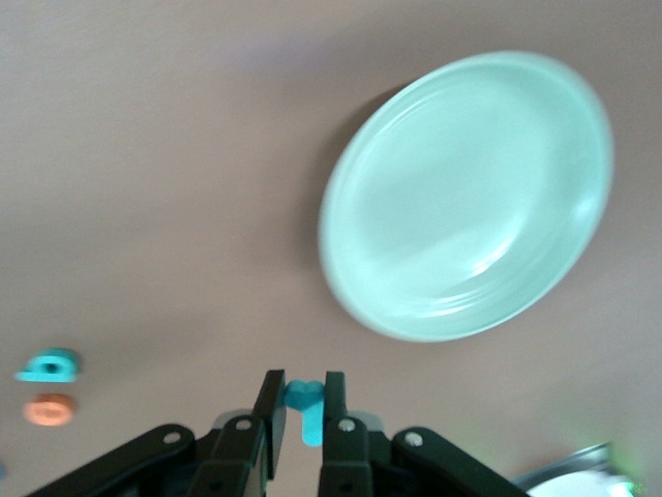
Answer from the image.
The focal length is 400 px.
In this picture, how far from the camera is the spot at x=629, y=252? Answer in mm. Answer in JSON. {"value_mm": 337}
In this picture, how far from the camera is the green plate near x=465, y=197? Answer in mm. Answer in JSON. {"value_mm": 278}
In this picture, how far from the camera is the spot at x=402, y=307? Answer in mm. Answer in JSON. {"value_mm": 303}
In this picture, how far from the camera is the spot at x=395, y=401? Answer in mm. Answer in JSON. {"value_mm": 372}
In this picture, how far from the camera is the spot at x=430, y=404? Answer in mm. Answer in JSON. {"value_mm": 383}
In this picture, how far from the camera is the spot at x=78, y=179? Answer in mm. Answer in JSON. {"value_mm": 229}
Tell me the distance between the spot at x=371, y=207 and the green plate near x=465, y=197. Answer in mm. Answer in JSON. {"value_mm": 68}
